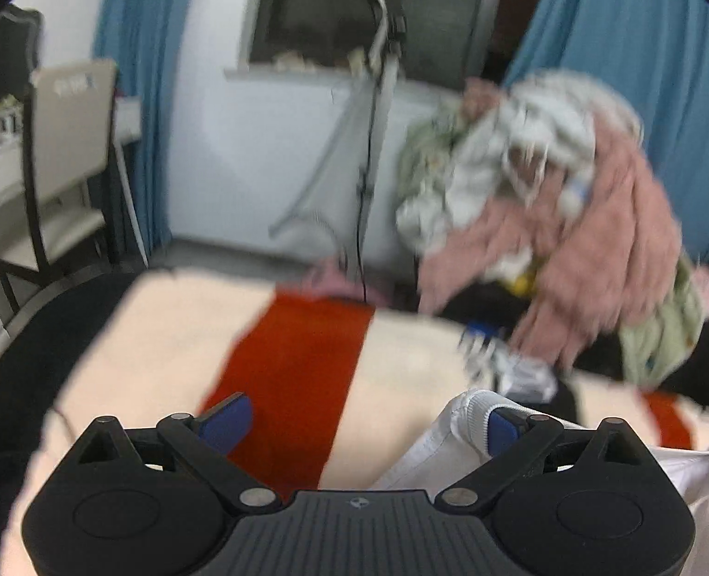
Prompt: How do the spot at [194, 108] and the spot at [144, 502] compare, which is closer to the camera?
Response: spot at [144, 502]

Prompt: Find the distance between the spot at [397, 380] and the camera. Use meters. No need to be exact. Just the number.
Response: 0.18

Prompt: Point to the cream blanket.
Response: [172, 325]

